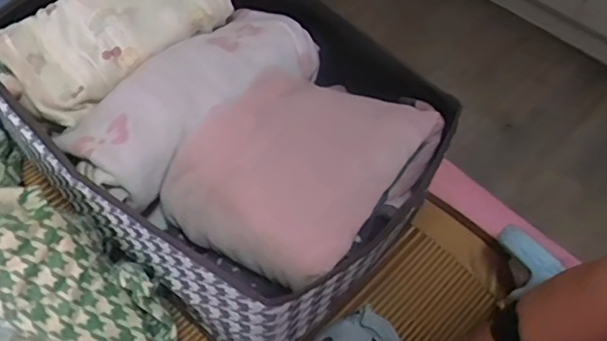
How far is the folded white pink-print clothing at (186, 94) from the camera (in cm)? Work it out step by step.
Edge pixels: (99, 168), (293, 19)
Real size ≈ 24.5 cm
Size in pixels = √((293 - 99)² + (168 - 19)²) = 245 px
Focal length ≈ 550 px
Depth = focal length · real size / size in pixels = 550 · 24.5 / 245 = 55.0 cm
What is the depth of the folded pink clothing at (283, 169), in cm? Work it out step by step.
Edge pixels: (433, 109), (284, 286)
Real size ≈ 21.4 cm
Size in pixels = √((433 - 284)² + (286 - 109)²) = 231 px
Depth = focal length · real size / size in pixels = 550 · 21.4 / 231 = 51.0 cm
